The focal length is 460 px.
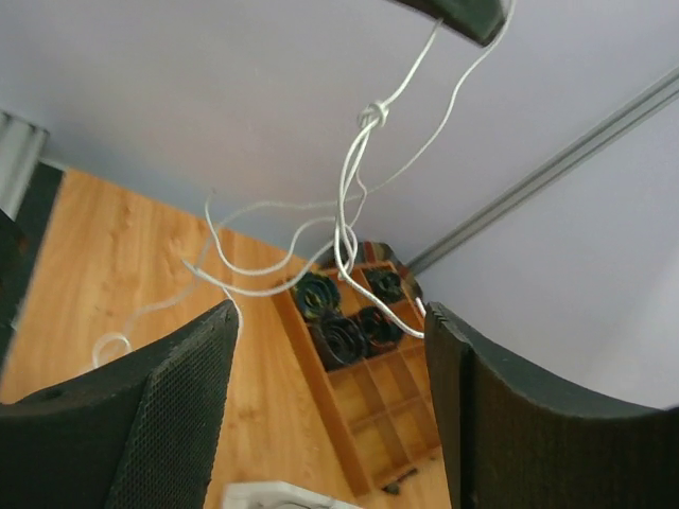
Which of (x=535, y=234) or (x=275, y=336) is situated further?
(x=535, y=234)

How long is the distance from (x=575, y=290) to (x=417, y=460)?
1.263 feet

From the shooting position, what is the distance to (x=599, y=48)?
2.206 feet

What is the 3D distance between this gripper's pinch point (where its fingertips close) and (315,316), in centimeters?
58.5

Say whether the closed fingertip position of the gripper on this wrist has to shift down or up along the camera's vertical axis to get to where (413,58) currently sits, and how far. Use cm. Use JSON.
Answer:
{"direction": "up", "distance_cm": 29.7}

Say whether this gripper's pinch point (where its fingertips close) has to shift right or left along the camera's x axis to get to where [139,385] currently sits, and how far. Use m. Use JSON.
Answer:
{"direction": "left", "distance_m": 0.033}

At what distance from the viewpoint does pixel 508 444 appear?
7.2cm

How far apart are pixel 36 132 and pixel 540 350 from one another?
879mm

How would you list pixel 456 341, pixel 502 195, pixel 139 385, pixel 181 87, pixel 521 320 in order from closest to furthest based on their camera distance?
pixel 139 385
pixel 456 341
pixel 181 87
pixel 521 320
pixel 502 195

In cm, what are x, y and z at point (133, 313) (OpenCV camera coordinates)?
(-26.3, 7.5, 58.9)

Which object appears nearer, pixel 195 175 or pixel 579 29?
pixel 579 29

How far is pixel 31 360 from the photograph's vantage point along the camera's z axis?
1.584ft

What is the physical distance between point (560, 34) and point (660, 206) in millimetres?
311

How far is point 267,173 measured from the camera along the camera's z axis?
77.3cm

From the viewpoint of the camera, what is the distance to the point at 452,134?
762mm

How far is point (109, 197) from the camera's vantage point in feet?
2.184

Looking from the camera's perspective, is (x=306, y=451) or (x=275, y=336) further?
(x=275, y=336)

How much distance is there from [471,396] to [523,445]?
0.027 meters

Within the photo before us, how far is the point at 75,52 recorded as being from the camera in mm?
574

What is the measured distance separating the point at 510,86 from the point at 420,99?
14.5cm

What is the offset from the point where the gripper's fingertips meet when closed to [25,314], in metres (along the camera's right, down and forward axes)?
(-0.340, 0.047, 0.354)

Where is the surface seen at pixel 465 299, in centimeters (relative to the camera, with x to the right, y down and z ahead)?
(25.6, 9.1, 92.0)

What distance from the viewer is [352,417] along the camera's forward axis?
0.720 meters

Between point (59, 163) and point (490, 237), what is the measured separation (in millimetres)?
772

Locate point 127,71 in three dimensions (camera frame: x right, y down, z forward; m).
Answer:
(-0.278, -0.241, 0.602)

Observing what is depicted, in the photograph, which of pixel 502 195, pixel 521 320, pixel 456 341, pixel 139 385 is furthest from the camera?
pixel 502 195

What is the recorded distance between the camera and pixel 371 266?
34.41 inches
